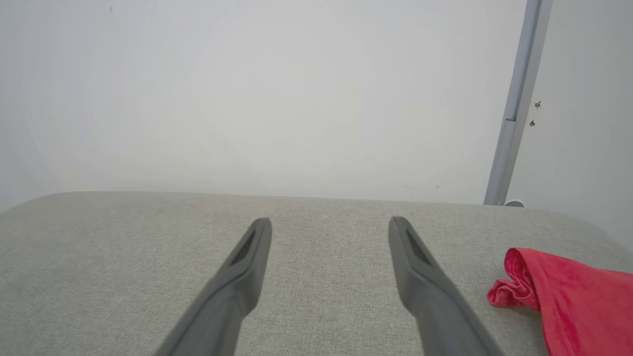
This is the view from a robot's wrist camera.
Tell me how far into the scene the point at (560, 162) sits, measured from the camera. Report lengths in cm. Number only.
Answer: 57.3
Figure out the depth difference between the point at (535, 85) and the closer point at (320, 252)
Report lengths in cm. Number only.
Answer: 17.5
How far off is the point at (516, 59) from whoever took this picture? Report lengths in cm. Number only.
Answer: 48.5
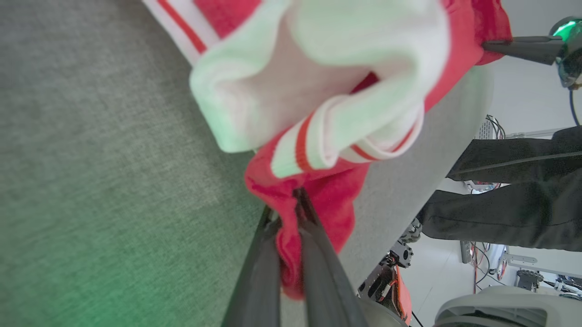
Tell me how far into the scene the point at (203, 285) sits, measured from the camera. Report lengths in cm. Number only.
Answer: 9.5
How far off is the point at (155, 62) from whoever took this picture? Report lengths in cm. Number only.
Answer: 8.4
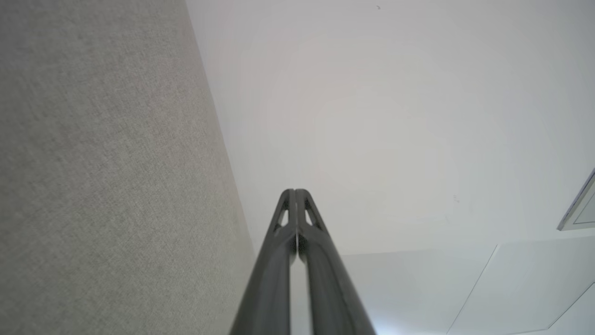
Tell me how far into the scene the point at (93, 170) sits, measured from the camera. Report lengths in cm. Number only.
Answer: 15.9
How far off is the point at (171, 309) from whoever took this picture? Report lengths in cm. Number only.
Answer: 22.7
